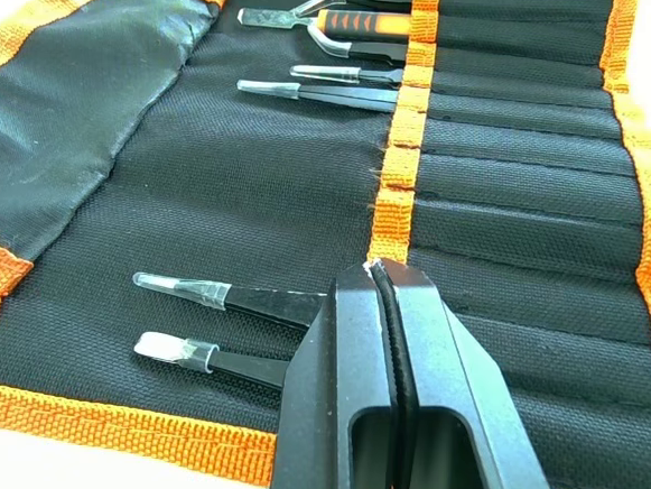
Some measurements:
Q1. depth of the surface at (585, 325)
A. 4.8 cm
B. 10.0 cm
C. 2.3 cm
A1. B

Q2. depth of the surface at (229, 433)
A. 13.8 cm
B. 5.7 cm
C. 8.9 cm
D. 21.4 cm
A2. C

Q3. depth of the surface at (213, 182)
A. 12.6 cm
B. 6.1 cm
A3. A

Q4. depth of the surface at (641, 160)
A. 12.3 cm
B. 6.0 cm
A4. A

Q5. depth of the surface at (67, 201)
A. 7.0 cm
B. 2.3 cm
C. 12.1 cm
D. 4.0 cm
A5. C

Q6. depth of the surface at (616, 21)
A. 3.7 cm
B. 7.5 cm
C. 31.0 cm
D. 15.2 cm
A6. D

